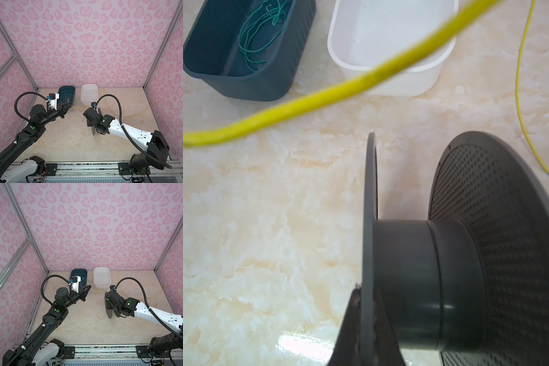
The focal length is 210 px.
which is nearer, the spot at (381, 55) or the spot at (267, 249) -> The spot at (267, 249).
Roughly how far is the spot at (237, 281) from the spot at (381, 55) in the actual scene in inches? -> 15.0 in.
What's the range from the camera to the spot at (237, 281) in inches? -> 10.8 in.
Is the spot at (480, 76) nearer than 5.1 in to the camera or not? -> Nope.
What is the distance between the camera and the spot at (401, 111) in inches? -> 12.0 in.
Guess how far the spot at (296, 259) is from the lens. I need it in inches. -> 10.7 in.
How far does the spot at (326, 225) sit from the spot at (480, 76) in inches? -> 11.9 in.
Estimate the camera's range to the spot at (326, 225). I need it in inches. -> 10.9 in.
